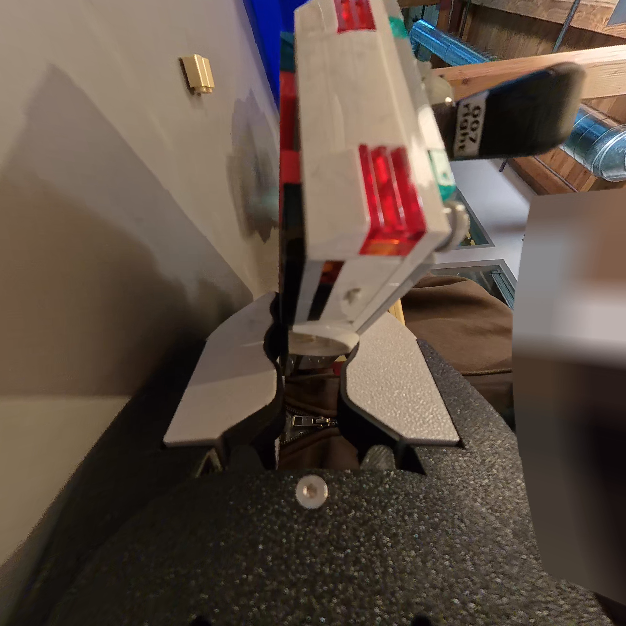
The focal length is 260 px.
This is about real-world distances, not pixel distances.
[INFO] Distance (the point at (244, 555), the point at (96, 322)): 60 millimetres
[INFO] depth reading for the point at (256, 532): 45 millimetres
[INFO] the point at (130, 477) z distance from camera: 55 millimetres
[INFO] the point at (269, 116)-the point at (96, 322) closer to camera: the point at (96, 322)
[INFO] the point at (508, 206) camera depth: 2798 millimetres
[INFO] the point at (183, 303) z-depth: 102 millimetres
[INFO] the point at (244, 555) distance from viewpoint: 42 millimetres
